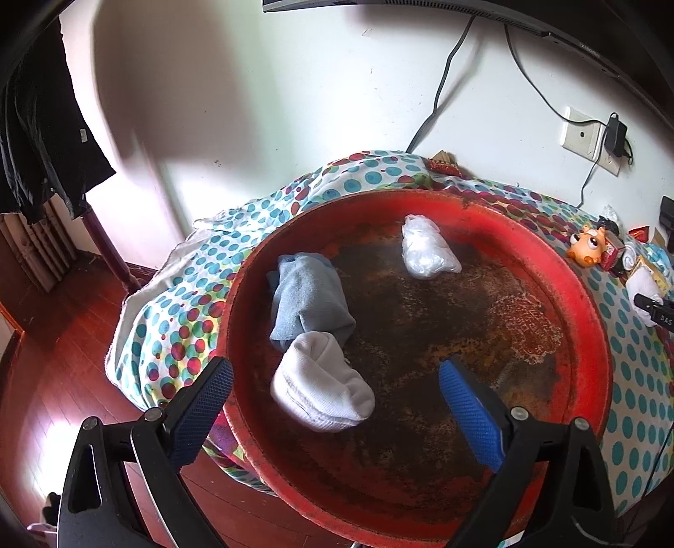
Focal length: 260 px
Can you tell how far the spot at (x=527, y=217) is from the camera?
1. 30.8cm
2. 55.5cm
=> 1
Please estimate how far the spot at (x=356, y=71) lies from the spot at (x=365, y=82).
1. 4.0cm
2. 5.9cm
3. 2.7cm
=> 3
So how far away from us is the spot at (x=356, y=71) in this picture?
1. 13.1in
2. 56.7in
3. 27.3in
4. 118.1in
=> 1
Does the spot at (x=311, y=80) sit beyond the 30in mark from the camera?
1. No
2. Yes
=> 1
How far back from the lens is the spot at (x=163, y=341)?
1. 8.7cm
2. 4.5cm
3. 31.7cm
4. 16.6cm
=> 3
